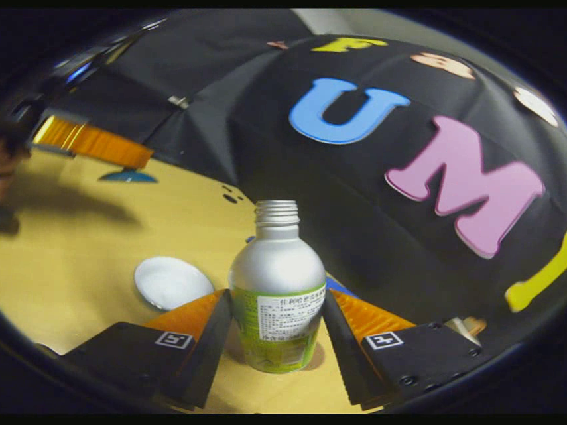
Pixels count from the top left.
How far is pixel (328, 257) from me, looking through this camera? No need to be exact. It's roughly 52 cm from the lens.
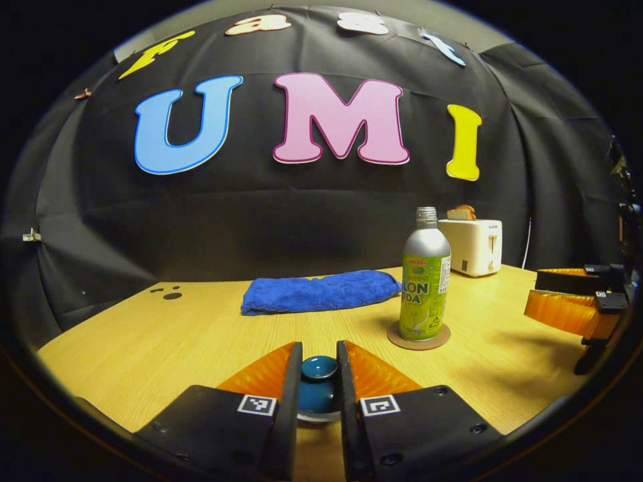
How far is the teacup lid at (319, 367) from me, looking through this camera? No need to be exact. It's roughly 11 cm from the lens.
